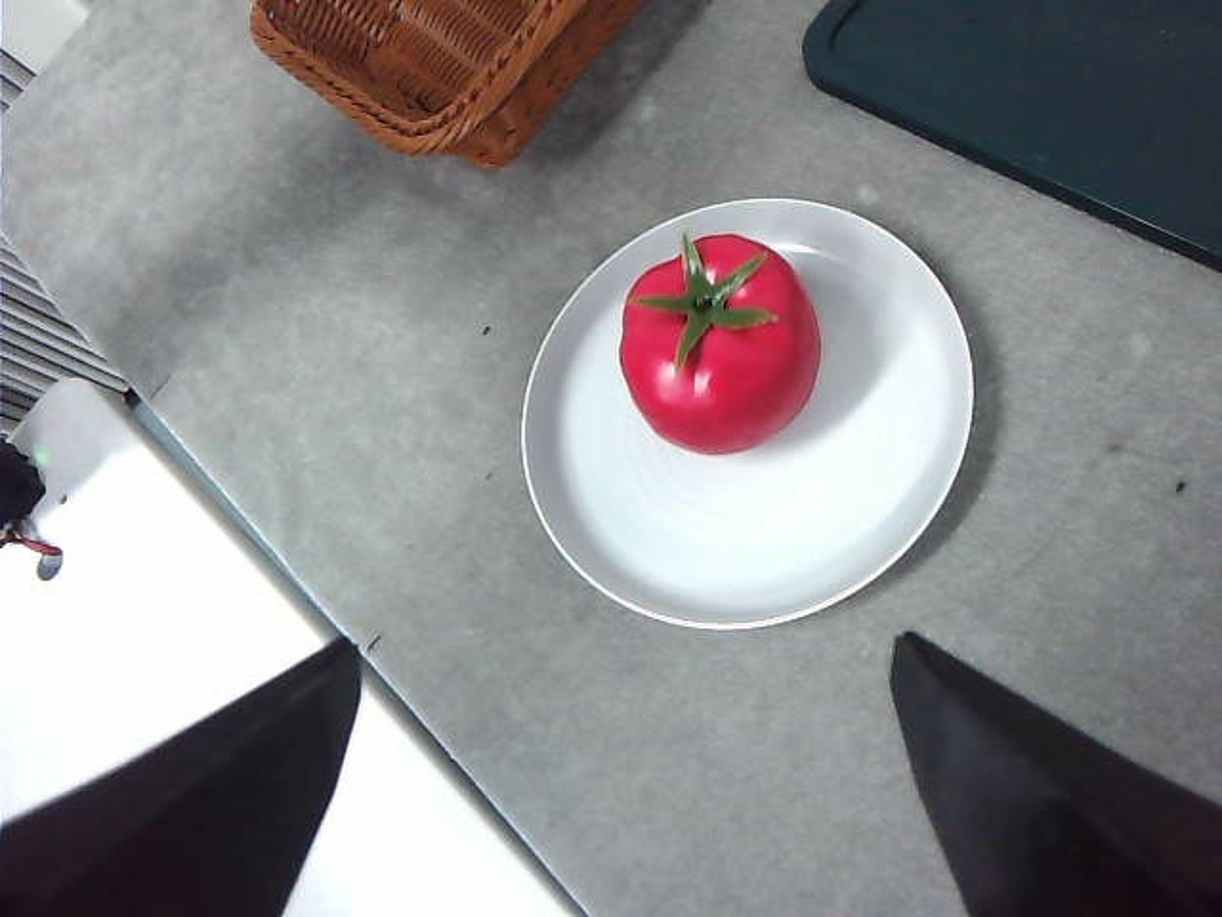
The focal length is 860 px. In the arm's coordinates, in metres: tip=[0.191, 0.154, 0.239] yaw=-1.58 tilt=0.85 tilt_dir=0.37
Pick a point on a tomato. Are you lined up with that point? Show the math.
Tomato: pixel (718, 344)
Spot straight below the gripper: (857, 765)
Gap right in the picture ≈ -0.025 m
Gap up in the picture ≈ 0.138 m
Picture right, in the arm's axes = (cos(yaw), sin(yaw)) = (cos(-1.58), sin(-1.58)) = (-0.009, -1.000)
Picture up, in the arm's axes = (-sin(yaw), cos(yaw)) = (1.000, -0.009)
Move = gap right × picture right + gap up × picture up = -0.025 × (-0.009, -1.000) + 0.138 × (1.000, -0.009) = (0.138, 0.024) m
Target = tip + move = (0.191, 0.154) + (0.138, 0.024) = (0.329, 0.178) m
Length of the move = √(0.138² + 0.024²) = 0.140 m
Lined up (within 0.02 m)? 0.140 ≥ 0.02, so no
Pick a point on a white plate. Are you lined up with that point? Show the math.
White plate: pixel (757, 535)
Spot straight below the gripper: (857, 765)
Gap right in the picture ≈ -0.030 m
Gap up in the picture ≈ 0.087 m
Picture right, in the arm's axes = (cos(yaw), sin(yaw)) = (cos(-1.58), sin(-1.58)) = (-0.009, -1.000)
Picture up, in the arm's axes = (-sin(yaw), cos(yaw)) = (1.000, -0.009)
Move = gap right × picture right + gap up × picture up = -0.030 × (-0.009, -1.000) + 0.087 × (1.000, -0.009) = (0.087, 0.029) m
Target = tip + move = (0.191, 0.154) + (0.087, 0.029) = (0.278, 0.183) m
Length of the move = √(0.087² + 0.029²) = 0.092 m
Lined up (within 0.02 m)? 0.092 ≥ 0.02, so no
